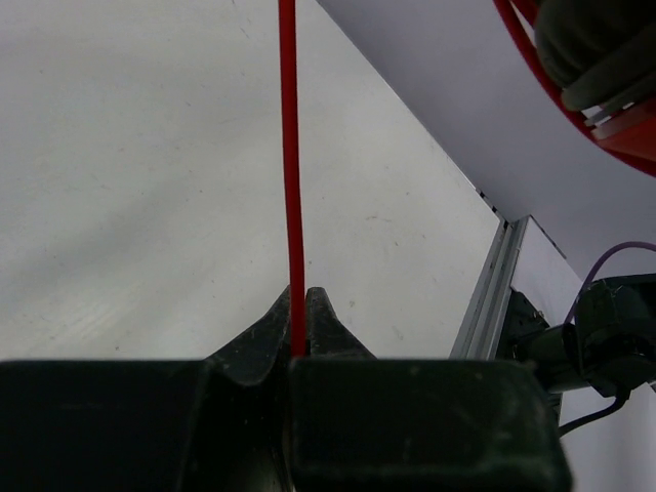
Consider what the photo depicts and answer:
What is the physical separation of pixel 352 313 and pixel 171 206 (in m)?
0.159

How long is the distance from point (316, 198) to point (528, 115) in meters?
0.383

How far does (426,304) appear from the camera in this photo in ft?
1.275

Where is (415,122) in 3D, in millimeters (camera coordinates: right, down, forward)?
(131, -176, 553)

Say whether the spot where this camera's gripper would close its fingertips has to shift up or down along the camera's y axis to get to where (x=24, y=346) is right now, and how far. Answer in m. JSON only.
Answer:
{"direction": "down", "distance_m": 0.030}

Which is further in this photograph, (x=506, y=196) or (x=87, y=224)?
(x=506, y=196)

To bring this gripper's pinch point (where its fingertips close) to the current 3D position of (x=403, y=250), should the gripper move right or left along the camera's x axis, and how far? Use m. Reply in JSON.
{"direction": "right", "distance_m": 0.089}

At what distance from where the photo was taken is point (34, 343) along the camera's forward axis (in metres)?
0.193

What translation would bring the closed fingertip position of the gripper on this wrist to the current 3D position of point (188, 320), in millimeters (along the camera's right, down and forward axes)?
(-75, 26, 94)

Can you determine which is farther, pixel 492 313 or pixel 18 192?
pixel 492 313

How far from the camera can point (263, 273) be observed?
29.2cm

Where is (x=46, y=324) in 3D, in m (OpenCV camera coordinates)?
(-0.137, 0.037, 0.199)

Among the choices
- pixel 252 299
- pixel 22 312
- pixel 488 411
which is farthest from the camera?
pixel 252 299

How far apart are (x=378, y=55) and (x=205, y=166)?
0.421 m

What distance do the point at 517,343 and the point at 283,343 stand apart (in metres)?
0.414

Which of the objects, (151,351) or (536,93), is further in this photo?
(536,93)

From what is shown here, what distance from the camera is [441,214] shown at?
482mm

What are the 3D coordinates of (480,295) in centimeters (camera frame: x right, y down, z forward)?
(18.4, 5.3, 46.1)

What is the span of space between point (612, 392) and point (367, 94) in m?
0.409

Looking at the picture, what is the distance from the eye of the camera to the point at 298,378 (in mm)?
35

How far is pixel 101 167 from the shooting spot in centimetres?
25.4

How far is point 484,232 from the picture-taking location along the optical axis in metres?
0.528

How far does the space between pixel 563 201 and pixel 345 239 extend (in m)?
0.421

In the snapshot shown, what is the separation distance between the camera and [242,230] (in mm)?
297

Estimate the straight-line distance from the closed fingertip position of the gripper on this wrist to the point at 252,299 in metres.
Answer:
0.135

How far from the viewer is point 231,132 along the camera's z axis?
335 mm

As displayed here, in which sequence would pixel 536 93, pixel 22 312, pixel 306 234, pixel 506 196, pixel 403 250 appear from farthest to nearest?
pixel 506 196 > pixel 536 93 > pixel 403 250 > pixel 306 234 > pixel 22 312
